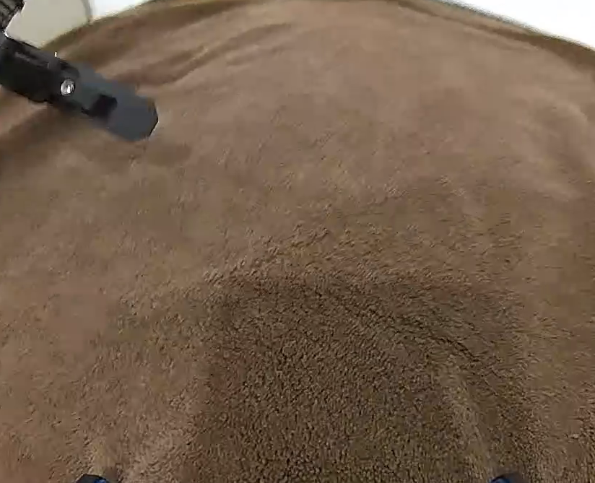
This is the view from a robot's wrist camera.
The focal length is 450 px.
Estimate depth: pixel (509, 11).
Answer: 20.2 in.
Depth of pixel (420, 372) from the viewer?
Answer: 4.6 in.
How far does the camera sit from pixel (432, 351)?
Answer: 4.8 in.
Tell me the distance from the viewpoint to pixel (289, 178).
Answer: 7.1 in.
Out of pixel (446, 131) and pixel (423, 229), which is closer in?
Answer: Pixel (423, 229).
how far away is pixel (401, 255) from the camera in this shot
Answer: 5.9 in.
